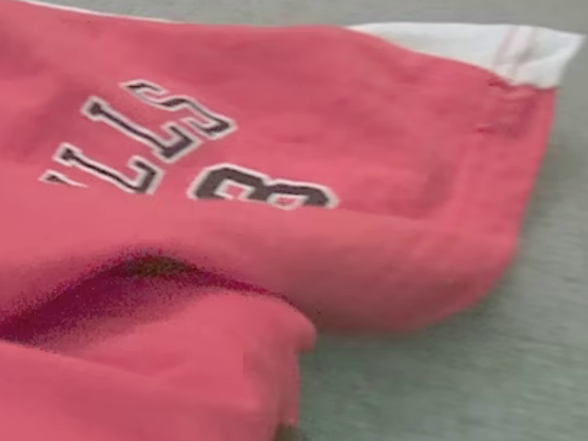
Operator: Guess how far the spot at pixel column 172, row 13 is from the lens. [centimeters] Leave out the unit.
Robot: 25.2
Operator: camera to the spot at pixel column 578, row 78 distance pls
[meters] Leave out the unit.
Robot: 0.234
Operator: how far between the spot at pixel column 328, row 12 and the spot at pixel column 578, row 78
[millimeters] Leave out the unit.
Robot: 83
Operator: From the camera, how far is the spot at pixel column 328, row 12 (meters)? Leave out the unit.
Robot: 0.260
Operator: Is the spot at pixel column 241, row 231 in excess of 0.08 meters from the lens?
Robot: yes
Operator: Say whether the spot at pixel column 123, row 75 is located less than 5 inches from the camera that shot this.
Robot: no
